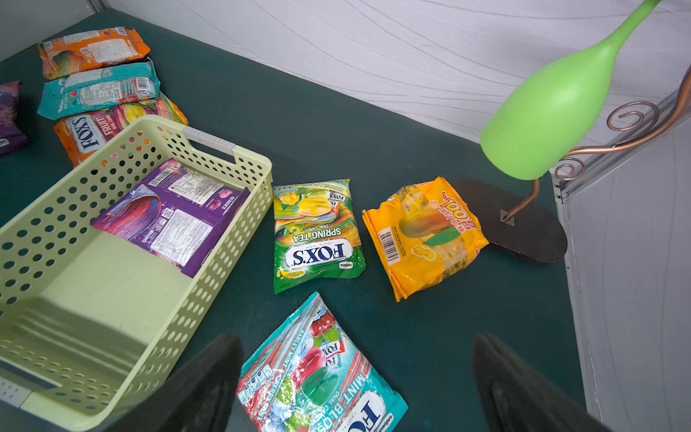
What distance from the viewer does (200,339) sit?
30.5cm

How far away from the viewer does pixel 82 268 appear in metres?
0.321

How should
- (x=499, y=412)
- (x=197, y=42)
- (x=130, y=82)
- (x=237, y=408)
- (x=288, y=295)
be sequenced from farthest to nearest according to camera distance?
(x=197, y=42) > (x=130, y=82) > (x=288, y=295) > (x=237, y=408) > (x=499, y=412)

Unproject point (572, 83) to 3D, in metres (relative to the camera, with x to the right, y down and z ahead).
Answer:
(0.190, -0.104, 0.211)

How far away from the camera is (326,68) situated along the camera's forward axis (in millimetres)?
564

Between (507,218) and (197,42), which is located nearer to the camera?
(507,218)

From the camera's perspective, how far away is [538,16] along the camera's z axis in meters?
0.385

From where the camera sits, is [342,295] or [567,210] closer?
[342,295]

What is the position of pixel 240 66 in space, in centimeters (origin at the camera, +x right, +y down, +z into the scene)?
(-27.7, -33.2, 59.5)

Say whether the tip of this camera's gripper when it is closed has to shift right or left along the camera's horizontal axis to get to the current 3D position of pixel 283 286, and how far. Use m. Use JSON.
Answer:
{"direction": "left", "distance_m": 0.098}

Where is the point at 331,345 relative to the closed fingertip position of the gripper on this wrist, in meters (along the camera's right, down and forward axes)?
(-0.028, 0.108, 0.211)

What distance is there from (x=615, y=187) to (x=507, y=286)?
1.097ft

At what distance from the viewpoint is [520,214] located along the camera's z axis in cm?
46.4

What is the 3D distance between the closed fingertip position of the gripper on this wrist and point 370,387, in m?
0.249

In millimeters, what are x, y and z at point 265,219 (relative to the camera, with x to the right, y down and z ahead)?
(-147, 12, 403)

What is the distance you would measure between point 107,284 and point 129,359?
0.100 meters

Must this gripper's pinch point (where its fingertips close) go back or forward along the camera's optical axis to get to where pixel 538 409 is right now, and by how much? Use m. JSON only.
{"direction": "back", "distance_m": 0.036}

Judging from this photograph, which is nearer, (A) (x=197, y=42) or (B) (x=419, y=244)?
(B) (x=419, y=244)

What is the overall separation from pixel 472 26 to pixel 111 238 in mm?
651

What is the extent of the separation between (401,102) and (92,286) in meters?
0.613

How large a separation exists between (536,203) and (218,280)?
0.571 meters

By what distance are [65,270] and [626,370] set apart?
815mm

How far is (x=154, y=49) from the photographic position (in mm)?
579

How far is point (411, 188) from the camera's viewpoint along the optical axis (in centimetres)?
41.6

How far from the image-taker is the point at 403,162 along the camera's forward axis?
1.679ft

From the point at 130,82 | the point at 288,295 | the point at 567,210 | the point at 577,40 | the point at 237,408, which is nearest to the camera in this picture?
the point at 237,408

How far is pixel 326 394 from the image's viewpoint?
0.282 m
